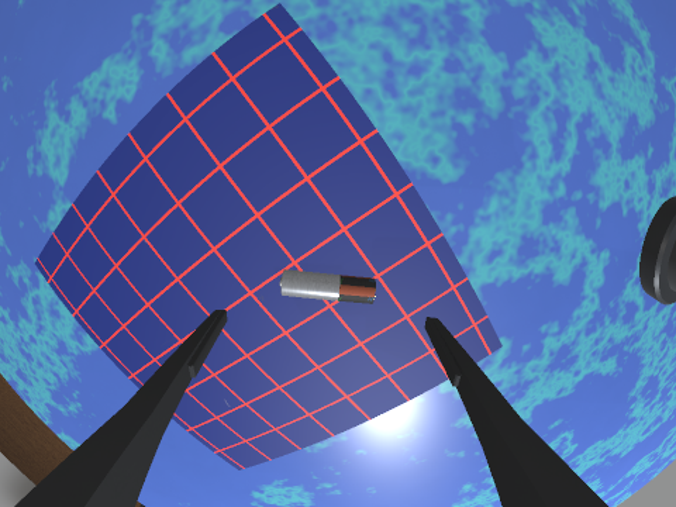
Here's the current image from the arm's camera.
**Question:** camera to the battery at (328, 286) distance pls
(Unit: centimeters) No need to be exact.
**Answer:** ~17 centimeters.

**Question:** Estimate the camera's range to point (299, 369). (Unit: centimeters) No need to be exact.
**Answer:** ~21 centimeters.

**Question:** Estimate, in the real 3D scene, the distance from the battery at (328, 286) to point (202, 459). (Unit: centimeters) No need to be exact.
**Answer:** ~23 centimeters.

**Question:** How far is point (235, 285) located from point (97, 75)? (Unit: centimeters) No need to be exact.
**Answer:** ~16 centimeters.

